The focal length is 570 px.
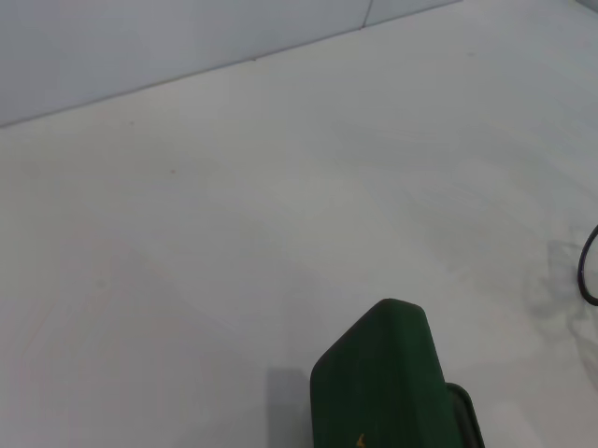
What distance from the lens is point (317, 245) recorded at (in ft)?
1.343

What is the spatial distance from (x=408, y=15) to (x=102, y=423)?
1.636 ft

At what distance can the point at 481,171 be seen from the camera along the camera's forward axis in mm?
490

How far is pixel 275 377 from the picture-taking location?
343mm

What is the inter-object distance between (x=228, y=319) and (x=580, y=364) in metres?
0.237

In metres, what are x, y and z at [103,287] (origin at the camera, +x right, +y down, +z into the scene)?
(-0.119, 0.039, 0.359)

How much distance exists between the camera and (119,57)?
16.59 inches

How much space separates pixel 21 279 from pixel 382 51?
401 mm

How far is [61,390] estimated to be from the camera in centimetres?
31.7

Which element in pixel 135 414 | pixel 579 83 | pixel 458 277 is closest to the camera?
pixel 135 414

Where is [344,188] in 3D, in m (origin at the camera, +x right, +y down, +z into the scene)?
(0.040, -0.030, 0.440)

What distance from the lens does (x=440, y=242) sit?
0.432 meters

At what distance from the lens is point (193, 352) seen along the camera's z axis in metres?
0.344

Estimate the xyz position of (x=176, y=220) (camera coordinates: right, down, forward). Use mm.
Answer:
(-82, -4, 401)

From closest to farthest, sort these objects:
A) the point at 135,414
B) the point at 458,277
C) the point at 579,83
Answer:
the point at 135,414 → the point at 458,277 → the point at 579,83

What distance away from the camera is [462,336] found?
38.3 centimetres

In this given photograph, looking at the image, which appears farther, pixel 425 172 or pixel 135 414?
pixel 425 172

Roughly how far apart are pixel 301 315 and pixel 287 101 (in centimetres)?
21.3

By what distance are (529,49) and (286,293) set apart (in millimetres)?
435

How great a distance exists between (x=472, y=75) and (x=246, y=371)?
39.5 cm

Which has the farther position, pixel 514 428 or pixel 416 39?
pixel 416 39

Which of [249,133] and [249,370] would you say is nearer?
[249,370]

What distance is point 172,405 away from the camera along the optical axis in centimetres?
32.3
